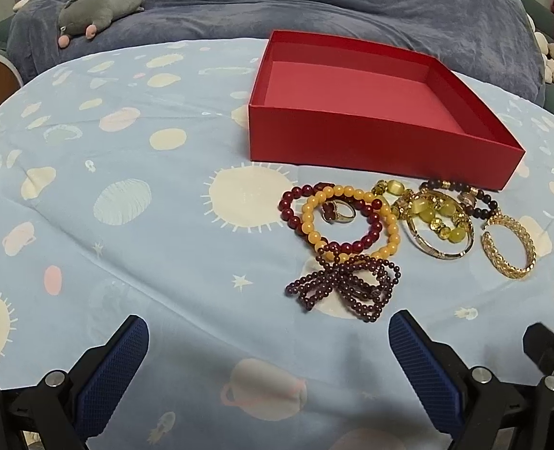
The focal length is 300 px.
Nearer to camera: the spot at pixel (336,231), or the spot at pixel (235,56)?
That would be the spot at pixel (336,231).

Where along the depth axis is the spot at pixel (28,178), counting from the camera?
The camera is 20.7cm from the spot at pixel (28,178).

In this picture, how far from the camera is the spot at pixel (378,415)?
11.2cm, roughly.

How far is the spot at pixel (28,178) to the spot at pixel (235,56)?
Roughly 33.1cm in a straight line.

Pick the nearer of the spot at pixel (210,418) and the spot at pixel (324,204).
The spot at pixel (210,418), by the look of it.

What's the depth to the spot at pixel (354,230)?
That's 18.7cm.

